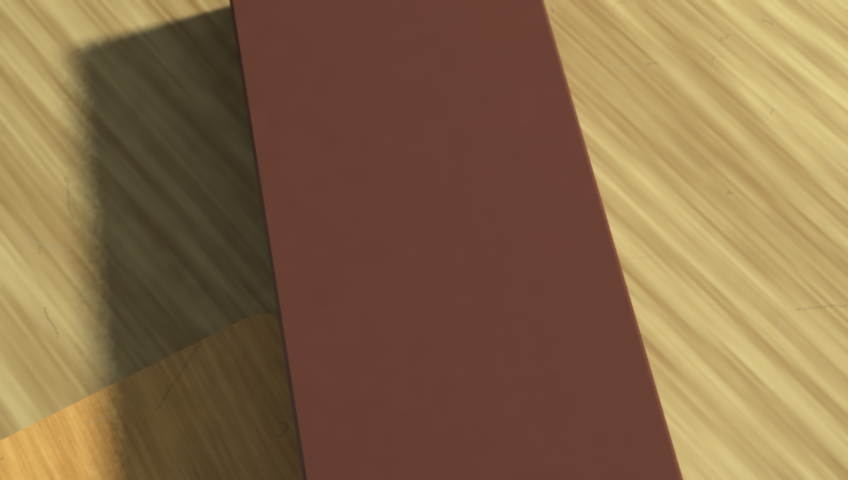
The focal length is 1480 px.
depth excess of the spot at pixel x=605, y=84 over the spot at pixel x=569, y=236 (m)	0.06
the spot at pixel x=483, y=398 distance from lens (m)	0.29
the spot at pixel x=609, y=316 to the spot at pixel x=527, y=271 straight line (m)	0.02
nearest pick (the spot at pixel x=1, y=39, the spot at pixel x=609, y=316)	spot at pixel x=609, y=316
measured depth of the spot at pixel x=171, y=159 (m)	0.36
